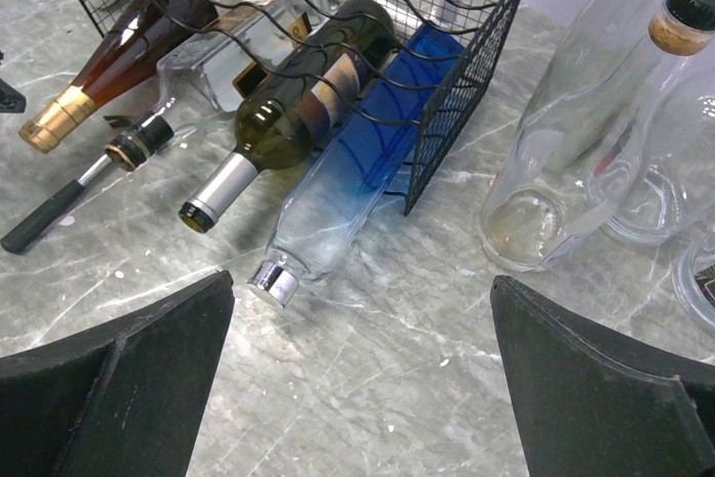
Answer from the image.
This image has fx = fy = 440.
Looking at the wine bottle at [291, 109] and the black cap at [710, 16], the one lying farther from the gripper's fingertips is the wine bottle.
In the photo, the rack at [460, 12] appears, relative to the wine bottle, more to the right.
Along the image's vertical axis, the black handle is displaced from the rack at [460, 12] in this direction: down.
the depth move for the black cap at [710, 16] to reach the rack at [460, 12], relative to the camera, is farther
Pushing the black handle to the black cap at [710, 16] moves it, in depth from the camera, closer
